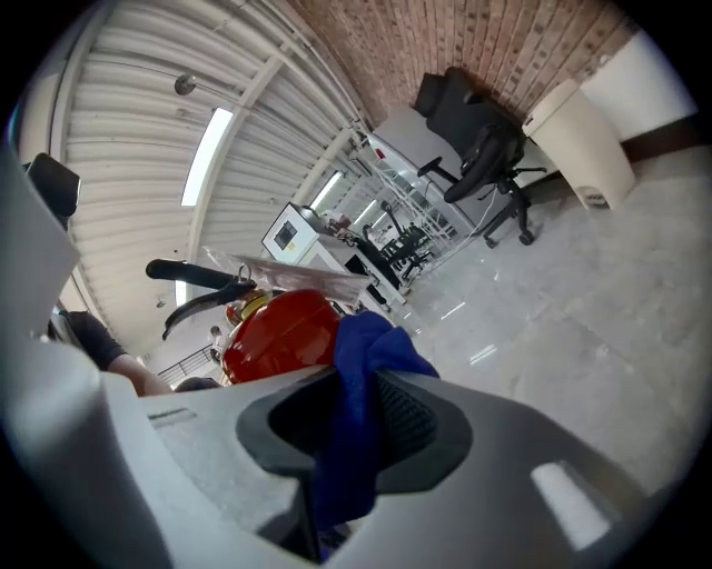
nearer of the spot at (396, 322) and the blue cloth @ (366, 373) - the blue cloth @ (366, 373)
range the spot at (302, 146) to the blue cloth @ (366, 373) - 3460 millimetres
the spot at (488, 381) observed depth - 301 millimetres
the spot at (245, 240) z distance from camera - 3212 millimetres
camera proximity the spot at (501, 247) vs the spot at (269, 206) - the spot at (501, 247)
